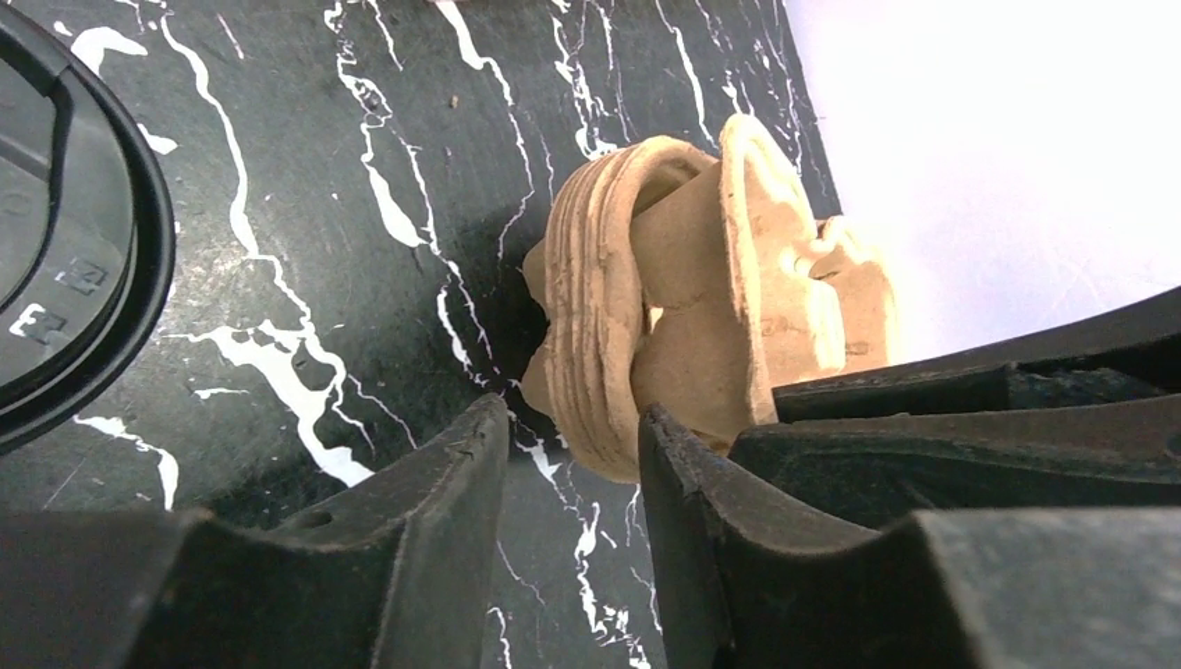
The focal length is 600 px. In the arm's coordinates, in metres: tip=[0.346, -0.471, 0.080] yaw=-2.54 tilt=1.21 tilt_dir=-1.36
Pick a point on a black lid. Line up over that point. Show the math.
Black lid: pixel (88, 237)
Spot straight below the gripper: (434, 417)
Error right in the picture ≈ -0.096 m
Error up in the picture ≈ 0.027 m
Picture right, in the arm's axes = (cos(yaw), sin(yaw)) = (cos(-2.54), sin(-2.54)) = (-0.824, -0.566)
Picture up, in the arm's axes = (-sin(yaw), cos(yaw)) = (0.566, -0.824)
Move = error right × picture right + error up × picture up = -0.096 × (-0.824, -0.566) + 0.027 × (0.566, -0.824) = (0.094, 0.032) m
Target = tip + move = (0.346, -0.471) + (0.094, 0.032) = (0.440, -0.439) m
Distance to move = √(0.094² + 0.032²) = 0.099 m
Lined up to begin with (within 0.02 m)? 0.099 ≥ 0.02, so no
